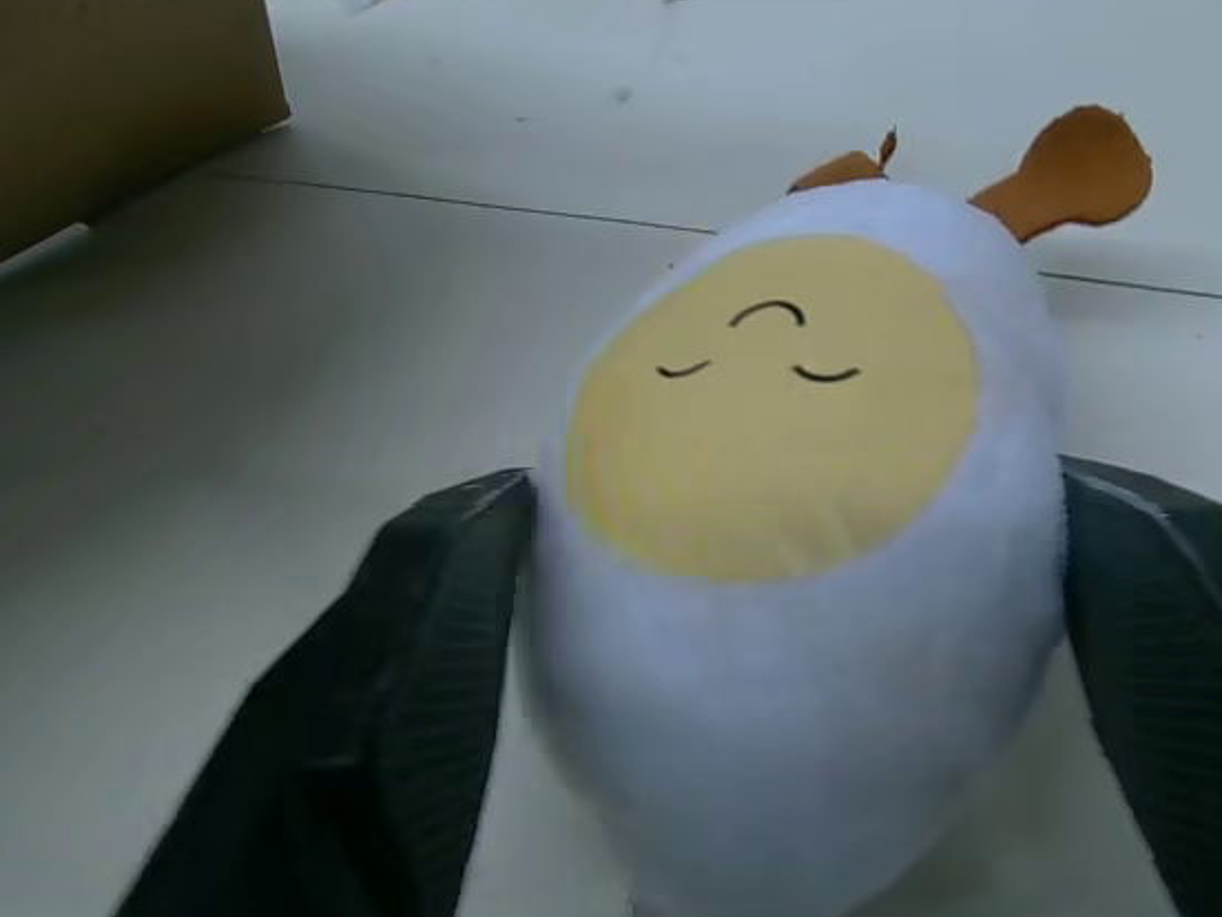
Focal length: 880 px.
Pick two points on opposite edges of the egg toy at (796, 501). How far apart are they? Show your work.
True span ≈ 5.8 cm
Opposite edges: (544, 452), (1061, 554)
Apparent span = sqrt((1061 - 544)^2 + (554 - 452)^2) = 527 px
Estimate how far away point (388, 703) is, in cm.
6.2
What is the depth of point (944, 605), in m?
0.08
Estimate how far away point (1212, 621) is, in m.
0.07
